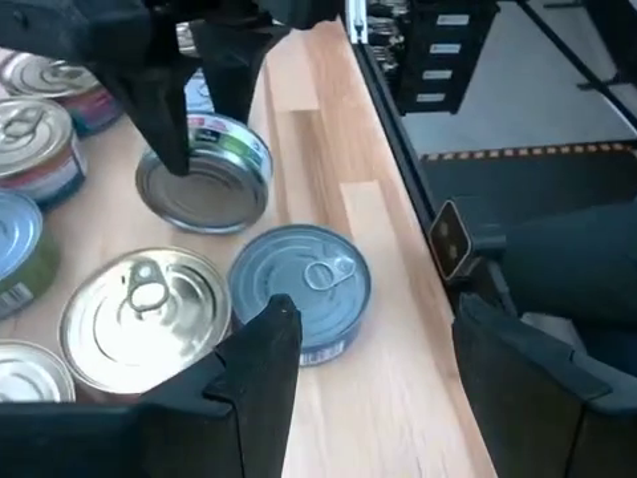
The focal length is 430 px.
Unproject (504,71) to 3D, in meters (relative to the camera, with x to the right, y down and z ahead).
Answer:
(0.949, -0.853, 2.141)

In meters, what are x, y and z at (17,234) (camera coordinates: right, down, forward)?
(-0.184, -0.003, 0.269)

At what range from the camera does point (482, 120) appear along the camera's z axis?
186.4cm

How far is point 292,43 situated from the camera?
48.8cm

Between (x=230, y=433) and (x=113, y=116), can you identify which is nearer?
(x=230, y=433)

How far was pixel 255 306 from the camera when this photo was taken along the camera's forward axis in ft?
0.817

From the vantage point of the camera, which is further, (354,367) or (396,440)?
(354,367)

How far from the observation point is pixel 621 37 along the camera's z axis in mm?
2262

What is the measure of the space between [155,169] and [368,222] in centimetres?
15.6

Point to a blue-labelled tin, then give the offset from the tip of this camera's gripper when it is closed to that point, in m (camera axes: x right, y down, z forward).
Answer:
(303, 282), offset (-0.023, 0.006, 0.153)

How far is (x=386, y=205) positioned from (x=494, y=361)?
26.9 cm

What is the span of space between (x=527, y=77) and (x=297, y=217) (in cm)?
222.5

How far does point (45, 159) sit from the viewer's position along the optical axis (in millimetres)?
299

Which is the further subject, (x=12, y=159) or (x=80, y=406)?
(x=12, y=159)

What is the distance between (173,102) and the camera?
0.213 meters

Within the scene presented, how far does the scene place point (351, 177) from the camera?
36.1 cm

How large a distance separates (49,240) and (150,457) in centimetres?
29.0

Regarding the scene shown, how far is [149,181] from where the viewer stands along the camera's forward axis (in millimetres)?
271
